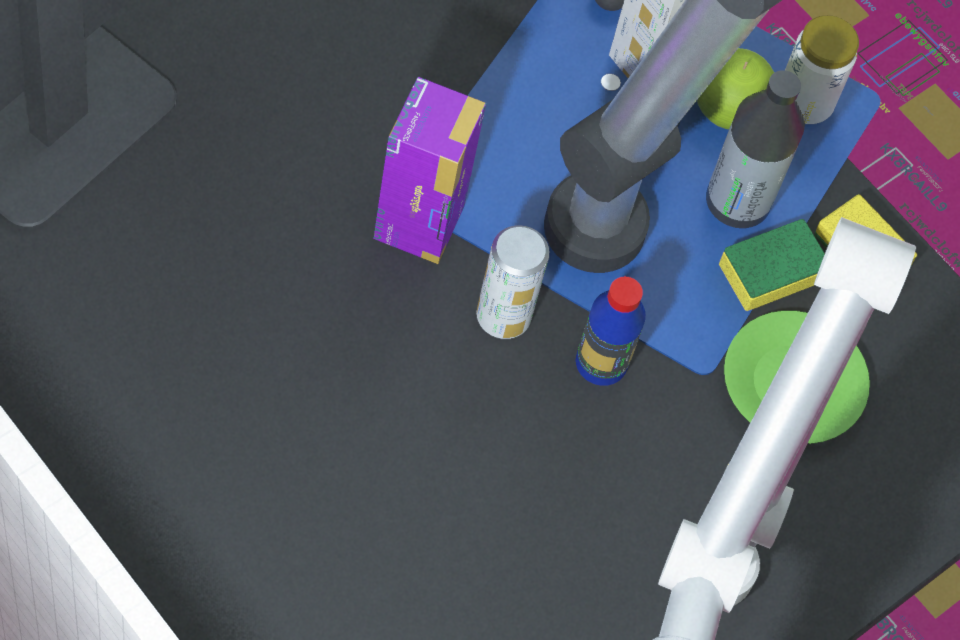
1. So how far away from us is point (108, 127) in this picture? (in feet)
7.9 ft
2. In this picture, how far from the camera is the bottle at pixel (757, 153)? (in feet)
7.6 ft
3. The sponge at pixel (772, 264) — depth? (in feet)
7.9 ft
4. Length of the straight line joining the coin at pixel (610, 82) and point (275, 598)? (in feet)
2.1 ft
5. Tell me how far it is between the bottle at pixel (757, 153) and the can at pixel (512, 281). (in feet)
0.9 ft
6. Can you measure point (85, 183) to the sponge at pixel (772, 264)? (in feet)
2.2 ft
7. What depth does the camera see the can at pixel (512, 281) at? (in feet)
7.4 ft
